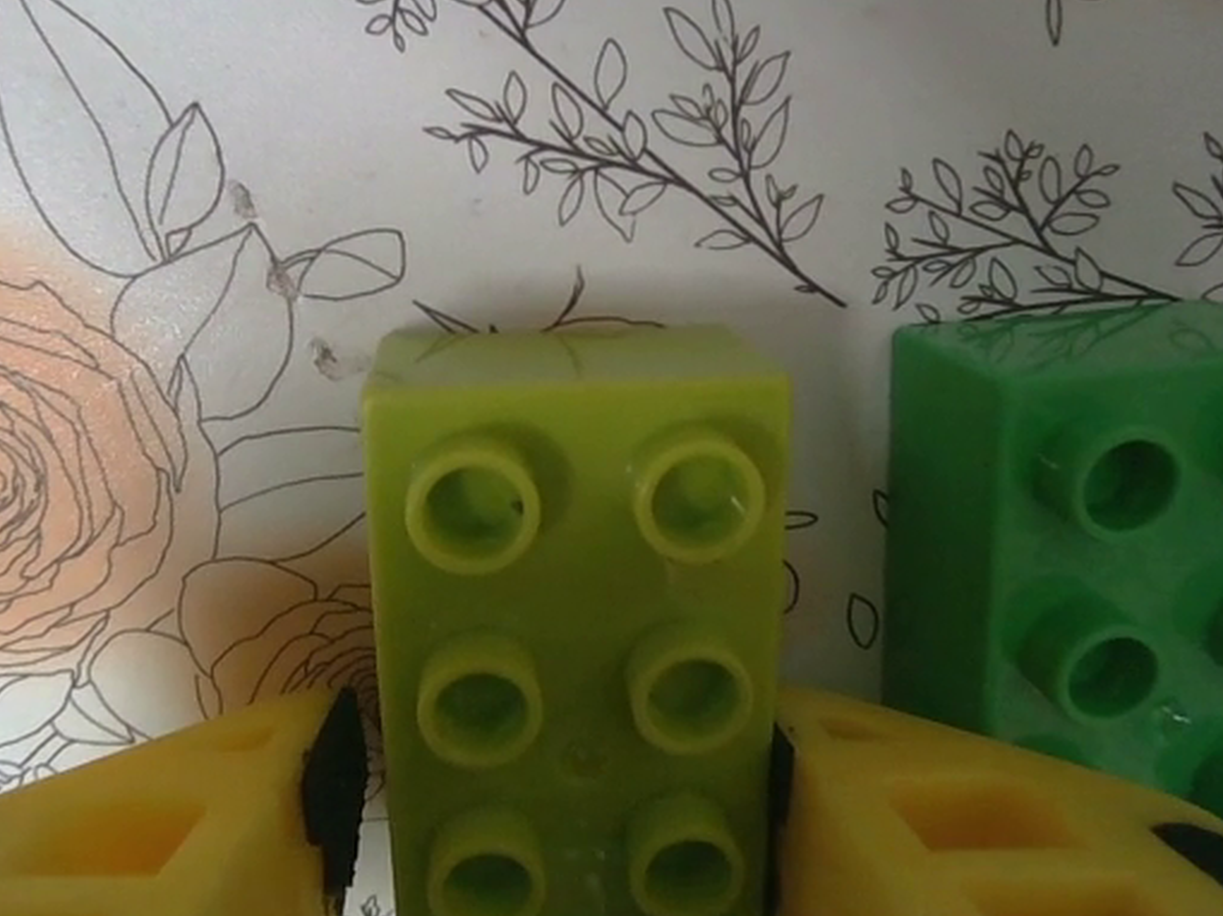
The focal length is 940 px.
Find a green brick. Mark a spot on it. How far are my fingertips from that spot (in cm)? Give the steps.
Where the fingertips would meet: pixel (548, 727), depth ≈ 9.3 cm
Green brick: pixel (574, 490), depth ≈ 7.1 cm
Ahead = object depth - fingertip depth = 7.1 - 9.3 = -2.2 cm
Right of the fingertips ≈ 0.2 cm
Down from the fingertips ≈ -2.7 cm
Distance = √(ahead² + right² + down²) = √((-2.2)² + 0.2² + (-2.7)²) = 3.5 cm
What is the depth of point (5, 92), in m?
0.08
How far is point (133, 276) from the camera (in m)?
0.08
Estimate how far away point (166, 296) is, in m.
0.08
